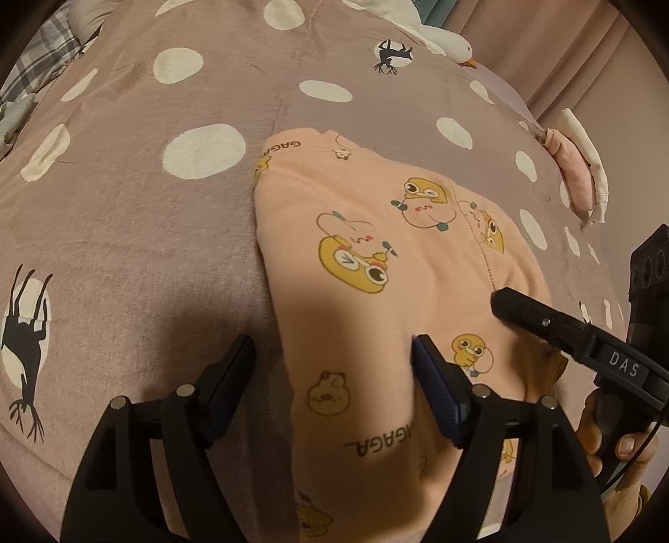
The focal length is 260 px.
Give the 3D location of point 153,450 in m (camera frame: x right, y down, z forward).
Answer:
(-0.078, 0.076, 0.071)

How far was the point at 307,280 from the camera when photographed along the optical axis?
0.101 meters

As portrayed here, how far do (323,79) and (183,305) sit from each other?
307 millimetres

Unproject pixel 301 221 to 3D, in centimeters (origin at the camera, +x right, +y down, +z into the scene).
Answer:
(-1.5, -2.5, 11.6)

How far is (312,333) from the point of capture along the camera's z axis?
0.091 meters

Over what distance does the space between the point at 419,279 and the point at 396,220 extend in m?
0.036

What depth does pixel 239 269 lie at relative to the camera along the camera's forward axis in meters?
0.125

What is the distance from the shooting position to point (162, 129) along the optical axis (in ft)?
0.502

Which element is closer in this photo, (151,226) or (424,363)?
(424,363)

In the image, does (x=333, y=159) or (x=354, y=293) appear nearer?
(x=354, y=293)

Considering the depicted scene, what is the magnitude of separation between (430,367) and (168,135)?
9.18 inches

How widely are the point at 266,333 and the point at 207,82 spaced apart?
0.878ft

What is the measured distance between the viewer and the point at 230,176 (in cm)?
15.1

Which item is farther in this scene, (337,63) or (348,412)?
(337,63)

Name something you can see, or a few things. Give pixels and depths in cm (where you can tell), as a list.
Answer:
- white goose plush [442,37]
- small peach garment [376,258]
- pink bedspread [146,216]: 11.9 cm

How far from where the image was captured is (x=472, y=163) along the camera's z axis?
28.5cm

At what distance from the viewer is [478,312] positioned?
12.5cm

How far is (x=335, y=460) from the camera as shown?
0.226ft
